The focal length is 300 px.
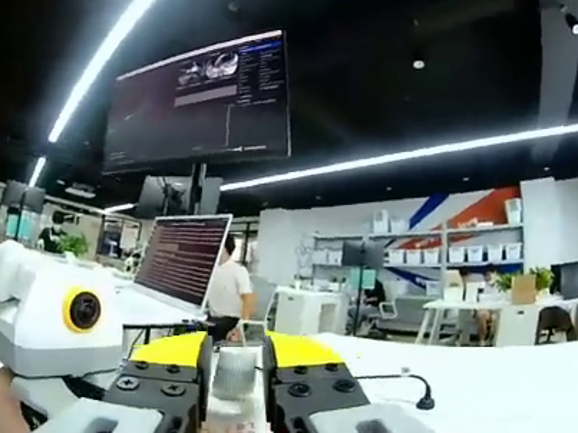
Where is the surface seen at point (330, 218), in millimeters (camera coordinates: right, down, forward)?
(813, 46, 5875)

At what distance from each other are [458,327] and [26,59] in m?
6.095

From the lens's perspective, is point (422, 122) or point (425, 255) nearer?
point (422, 122)

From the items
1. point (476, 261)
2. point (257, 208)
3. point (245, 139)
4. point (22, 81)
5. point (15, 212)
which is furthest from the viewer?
point (257, 208)

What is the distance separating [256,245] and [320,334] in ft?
16.793

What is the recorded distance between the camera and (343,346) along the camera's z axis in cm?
96.7

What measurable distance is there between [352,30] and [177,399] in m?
2.766

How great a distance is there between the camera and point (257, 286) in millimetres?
2750

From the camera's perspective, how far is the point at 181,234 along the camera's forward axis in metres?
0.760

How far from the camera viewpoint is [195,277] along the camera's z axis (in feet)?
2.144

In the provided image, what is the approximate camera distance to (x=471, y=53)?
217.6 cm

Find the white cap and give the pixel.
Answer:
(235,373)

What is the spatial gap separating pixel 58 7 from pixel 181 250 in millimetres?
2497

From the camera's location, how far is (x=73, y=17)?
64.48 inches

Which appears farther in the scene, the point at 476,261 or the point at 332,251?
the point at 332,251

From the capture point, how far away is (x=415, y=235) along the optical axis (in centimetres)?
491.8

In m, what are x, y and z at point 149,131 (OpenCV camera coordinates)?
(-0.385, -0.239, 0.758)

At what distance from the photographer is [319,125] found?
371.2cm
